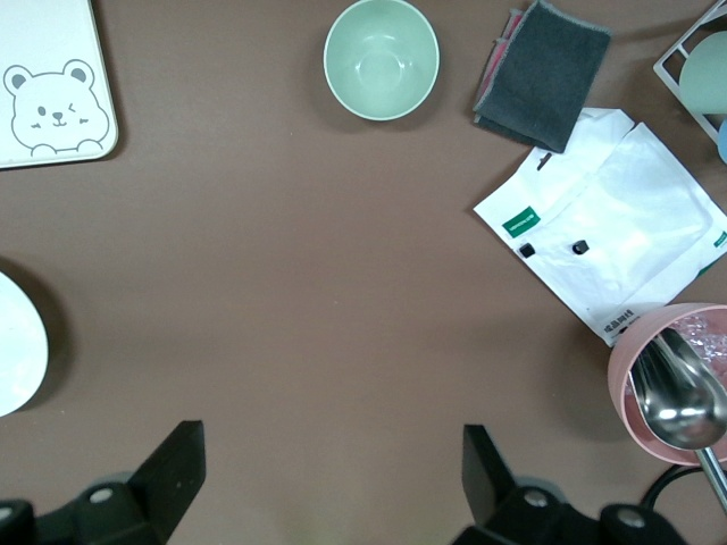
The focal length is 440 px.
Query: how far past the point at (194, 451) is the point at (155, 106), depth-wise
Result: Approximately 368mm.
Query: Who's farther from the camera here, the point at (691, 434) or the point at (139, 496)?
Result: the point at (691, 434)
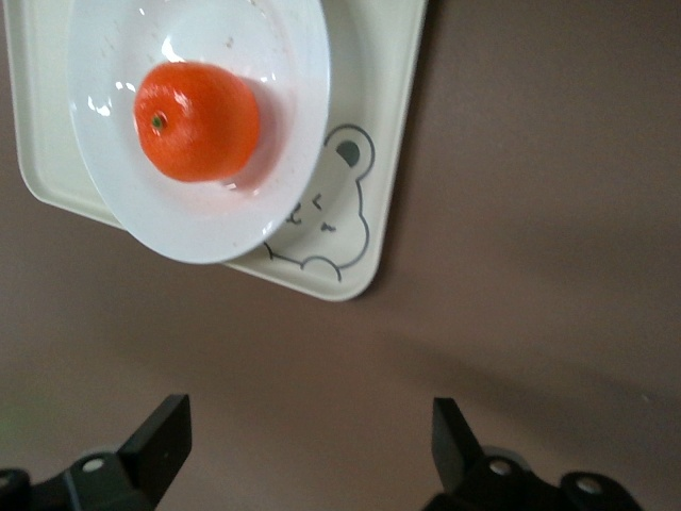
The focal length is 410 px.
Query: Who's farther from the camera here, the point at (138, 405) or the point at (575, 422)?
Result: the point at (138, 405)
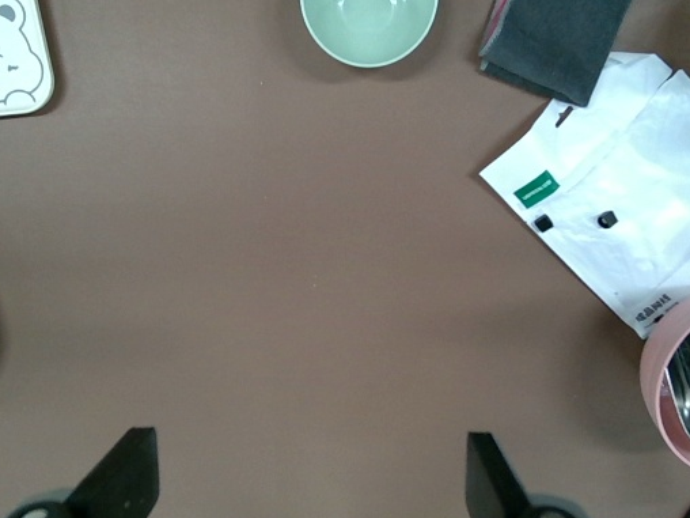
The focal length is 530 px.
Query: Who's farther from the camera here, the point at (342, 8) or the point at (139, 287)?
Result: the point at (139, 287)
